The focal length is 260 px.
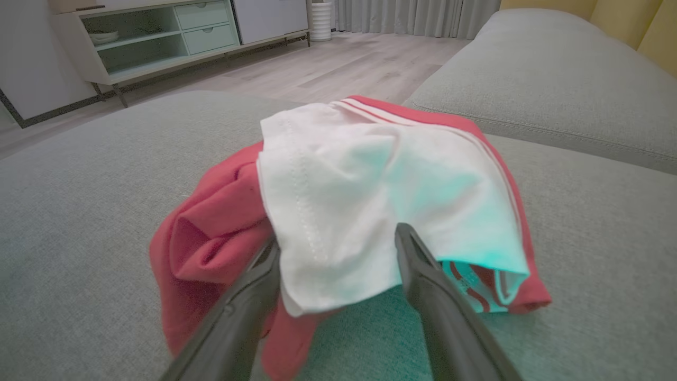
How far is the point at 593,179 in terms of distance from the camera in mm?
211

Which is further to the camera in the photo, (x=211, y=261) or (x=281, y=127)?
(x=281, y=127)

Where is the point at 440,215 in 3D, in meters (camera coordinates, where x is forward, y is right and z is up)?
(0.099, 0.039, -0.001)

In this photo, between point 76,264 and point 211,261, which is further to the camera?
point 76,264

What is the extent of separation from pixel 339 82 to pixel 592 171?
174.4 cm

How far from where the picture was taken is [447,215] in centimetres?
9.8

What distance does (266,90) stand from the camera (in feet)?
5.421

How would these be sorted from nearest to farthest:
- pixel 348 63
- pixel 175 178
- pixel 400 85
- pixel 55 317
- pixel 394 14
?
pixel 55 317
pixel 175 178
pixel 400 85
pixel 348 63
pixel 394 14

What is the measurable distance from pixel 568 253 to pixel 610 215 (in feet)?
0.207

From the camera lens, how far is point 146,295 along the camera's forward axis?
148mm

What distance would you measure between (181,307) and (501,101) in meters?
0.525

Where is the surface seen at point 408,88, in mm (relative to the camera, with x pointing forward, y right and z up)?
(1585, 423, 754)

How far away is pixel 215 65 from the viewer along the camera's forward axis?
2238 mm

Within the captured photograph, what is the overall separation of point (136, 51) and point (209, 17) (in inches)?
21.10

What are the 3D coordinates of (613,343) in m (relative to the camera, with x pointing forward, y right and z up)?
(0.111, 0.125, -0.060)

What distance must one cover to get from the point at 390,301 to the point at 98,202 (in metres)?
0.252

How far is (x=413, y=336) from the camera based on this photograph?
120 millimetres

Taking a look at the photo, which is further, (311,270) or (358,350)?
(358,350)

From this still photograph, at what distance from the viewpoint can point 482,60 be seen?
60.1 centimetres

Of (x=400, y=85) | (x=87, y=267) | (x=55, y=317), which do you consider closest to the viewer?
(x=55, y=317)

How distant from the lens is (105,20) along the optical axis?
1437 millimetres

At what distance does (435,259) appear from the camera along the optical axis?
0.281 ft

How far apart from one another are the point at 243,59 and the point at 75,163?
2598 mm
